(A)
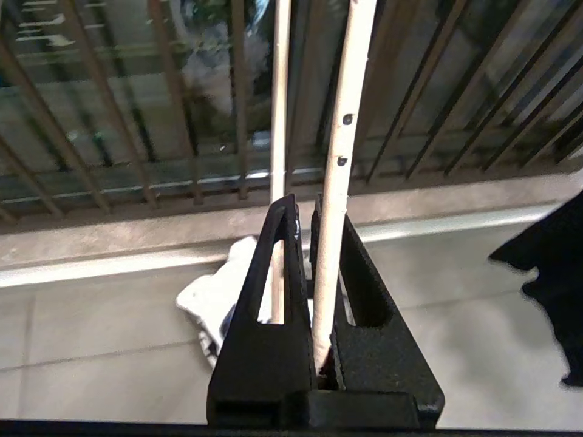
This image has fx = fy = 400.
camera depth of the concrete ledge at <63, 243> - 109.7 centimeters
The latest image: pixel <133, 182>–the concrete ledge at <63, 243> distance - 29.5 centimeters
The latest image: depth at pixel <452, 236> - 152.8 centimeters
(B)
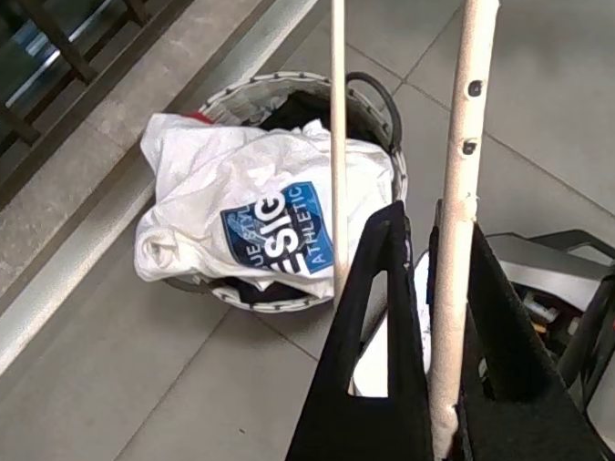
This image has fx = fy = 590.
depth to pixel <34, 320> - 112.2 centimeters
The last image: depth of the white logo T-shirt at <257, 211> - 84.4 centimeters
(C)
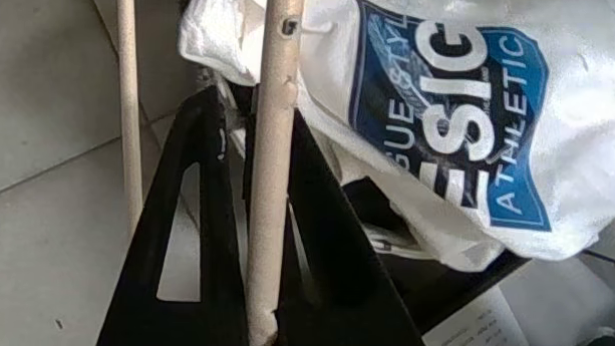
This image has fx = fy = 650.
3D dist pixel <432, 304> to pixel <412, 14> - 28.1 centimeters
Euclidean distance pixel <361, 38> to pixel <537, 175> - 14.9 centimeters
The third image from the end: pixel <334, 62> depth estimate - 79.6 centimeters
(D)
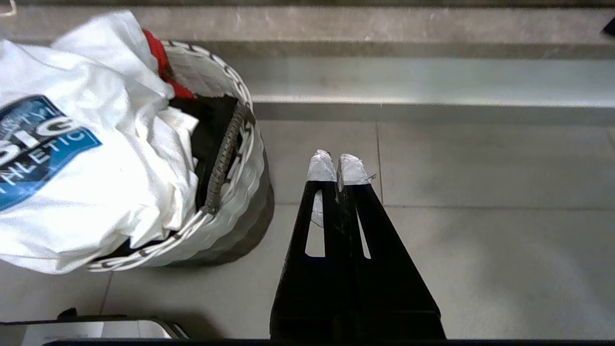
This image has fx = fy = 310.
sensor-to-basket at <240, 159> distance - 40.2 centimeters
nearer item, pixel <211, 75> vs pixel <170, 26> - pixel <211, 75>
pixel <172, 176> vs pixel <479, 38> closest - pixel <172, 176>
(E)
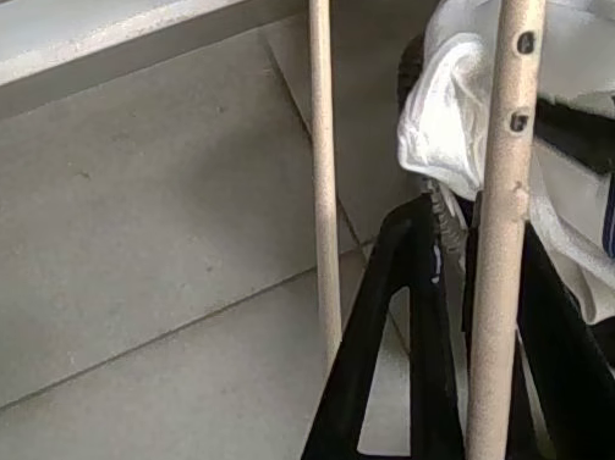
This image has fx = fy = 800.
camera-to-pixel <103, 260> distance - 75.4 centimeters
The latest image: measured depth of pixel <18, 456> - 72.9 centimeters
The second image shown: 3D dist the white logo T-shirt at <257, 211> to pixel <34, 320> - 54.1 centimeters
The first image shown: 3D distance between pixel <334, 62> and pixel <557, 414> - 132.5 centimeters
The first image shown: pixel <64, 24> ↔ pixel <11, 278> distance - 95.3 centimeters
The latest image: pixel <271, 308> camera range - 76.7 centimeters
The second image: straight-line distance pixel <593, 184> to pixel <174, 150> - 88.3 centimeters
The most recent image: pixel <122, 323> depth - 75.1 centimeters
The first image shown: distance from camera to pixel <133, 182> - 103.0 centimeters
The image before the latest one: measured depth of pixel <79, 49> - 43.5 centimeters
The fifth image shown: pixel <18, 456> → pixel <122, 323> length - 14.7 centimeters
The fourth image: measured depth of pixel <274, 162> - 80.4 centimeters
